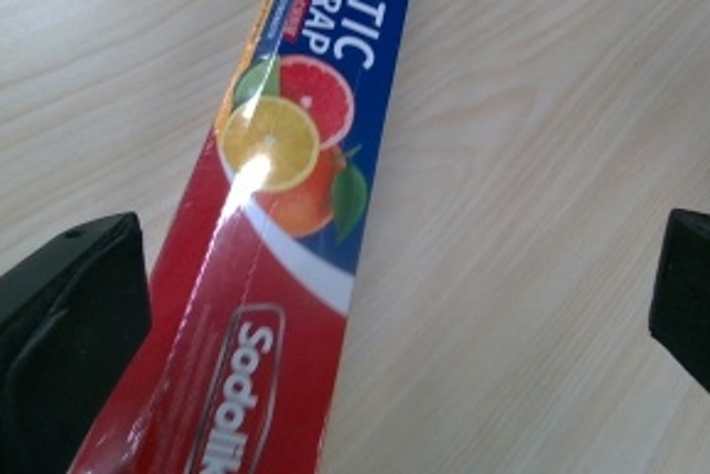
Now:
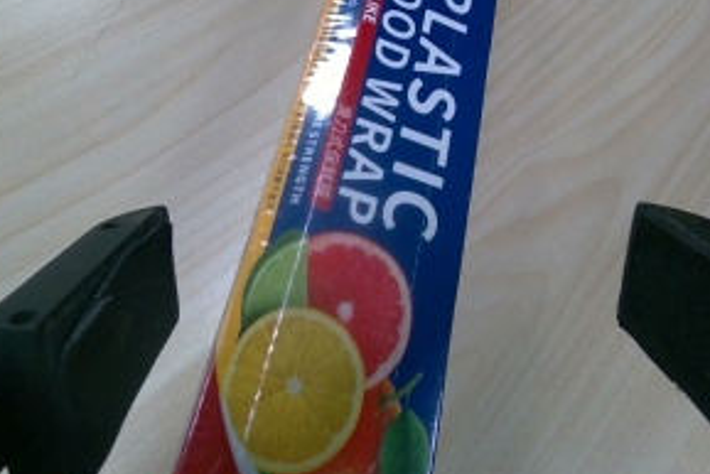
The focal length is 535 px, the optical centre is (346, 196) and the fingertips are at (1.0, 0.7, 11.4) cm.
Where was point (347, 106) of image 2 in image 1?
out of view
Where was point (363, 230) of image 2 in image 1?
[320, 57]
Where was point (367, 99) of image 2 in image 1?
out of view
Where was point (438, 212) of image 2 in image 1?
[375, 52]
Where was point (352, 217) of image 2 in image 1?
[311, 48]
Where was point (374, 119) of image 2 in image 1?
out of view
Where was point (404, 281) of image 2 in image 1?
[348, 89]
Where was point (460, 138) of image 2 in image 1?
[392, 11]
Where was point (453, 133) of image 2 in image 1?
[387, 7]
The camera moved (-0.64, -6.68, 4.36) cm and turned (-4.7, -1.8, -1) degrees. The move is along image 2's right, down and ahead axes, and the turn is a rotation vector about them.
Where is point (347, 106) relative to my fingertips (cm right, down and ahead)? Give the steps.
Same point in image 1: out of view, so can't triangulate
Estimated depth ≈ 13.6 cm
Right of the camera = (x - centre x) * depth / focal length = (347 - 346) * 13.6 / 535 = 0.0 cm
Down from the camera = (y - centre y) * depth / focal length = (106 - 196) * 13.6 / 535 = -2.3 cm
From the fingertips = (right, down, depth) - fingertips = (0.0, -2.3, 13.6) - (1.0, 0.7, 11.4) = (-1.0, -3.0, 2.2) cm
Between the fingers? no
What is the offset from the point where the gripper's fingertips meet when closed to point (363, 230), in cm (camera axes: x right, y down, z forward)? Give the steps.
Same point in image 1: (320, 57)
Lens distortion: small
With the camera's turn undone = (320, 57) rotated by (4.7, 1.8, 1) degrees = (339, 9)
Disparity in y = 9 - 230 = -221 px
Pixels from centre = 9 - 196 = -187 px
Depth = (focal length * move down - pixels from centre * move ahead) / disparity = (535 * (-6.68) - (-187) * 4.36) / (-221) = (-3573.8 - (-815.32)) / (-221) = -2758.48 / (-221) = 12.5 cm
Right of the camera = (x - centre x) * depth / focal length = (363 - 346) * 12.5 / 535 = 0.4 cm
Down from the camera = (y - centre y) * depth / focal length = (230 - 196) * 12.5 / 535 = 0.8 cm
From the fingertips = (right, down, depth) - fingertips = (0.4, 0.8, 12.5) - (1.0, 0.7, 11.4) = (-0.6, 0.1, 1.1) cm
Between the fingers? maybe
